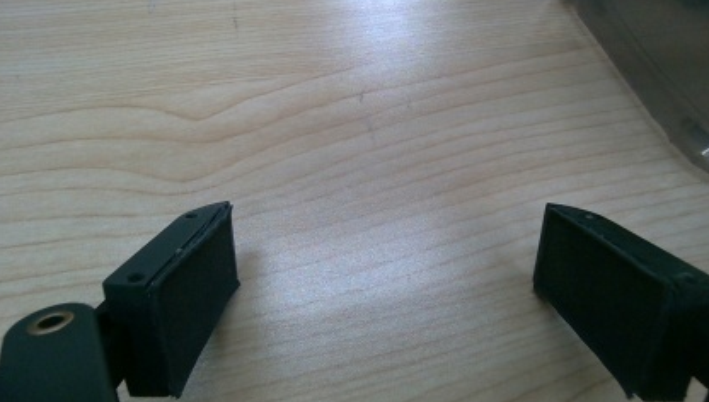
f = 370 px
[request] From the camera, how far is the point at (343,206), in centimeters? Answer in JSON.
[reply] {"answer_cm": 11.2}
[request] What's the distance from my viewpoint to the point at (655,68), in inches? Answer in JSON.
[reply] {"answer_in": 5.4}
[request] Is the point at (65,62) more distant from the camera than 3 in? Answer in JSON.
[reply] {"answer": true}
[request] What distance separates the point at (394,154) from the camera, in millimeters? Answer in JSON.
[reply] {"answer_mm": 121}
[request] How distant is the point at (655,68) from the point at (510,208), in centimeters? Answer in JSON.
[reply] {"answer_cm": 8.7}
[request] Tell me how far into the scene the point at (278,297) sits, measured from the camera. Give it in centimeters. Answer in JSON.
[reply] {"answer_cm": 9.9}
